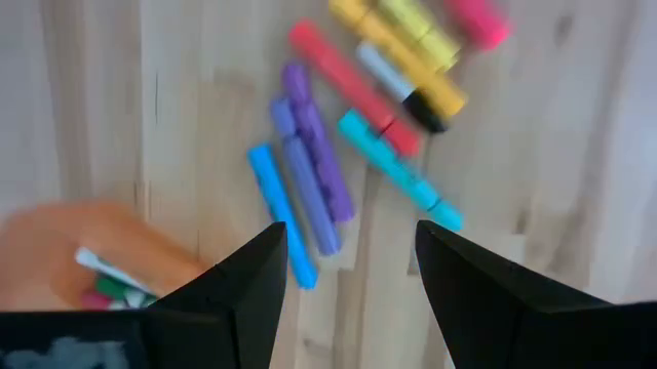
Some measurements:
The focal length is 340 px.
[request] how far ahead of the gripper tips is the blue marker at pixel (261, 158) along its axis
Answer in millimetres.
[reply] Something like 140 millimetres.
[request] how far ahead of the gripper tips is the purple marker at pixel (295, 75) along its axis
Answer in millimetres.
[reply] Something like 151 millimetres.
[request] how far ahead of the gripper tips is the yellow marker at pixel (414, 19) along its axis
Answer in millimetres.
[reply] Something like 151 millimetres.
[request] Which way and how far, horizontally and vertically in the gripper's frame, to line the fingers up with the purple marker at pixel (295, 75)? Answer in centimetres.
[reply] To line the gripper up with the purple marker at pixel (295, 75) in its own frame, it should move 3.3 centimetres to the left and 4.4 centimetres up.
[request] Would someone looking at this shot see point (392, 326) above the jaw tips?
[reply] No.
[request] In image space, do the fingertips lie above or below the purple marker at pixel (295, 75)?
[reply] The fingertips appear below the purple marker at pixel (295, 75) in the image.
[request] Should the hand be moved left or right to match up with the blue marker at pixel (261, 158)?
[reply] Pretty sure it's left.
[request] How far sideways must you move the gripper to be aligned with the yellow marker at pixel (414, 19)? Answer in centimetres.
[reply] Looks like 4.8 centimetres to the right.
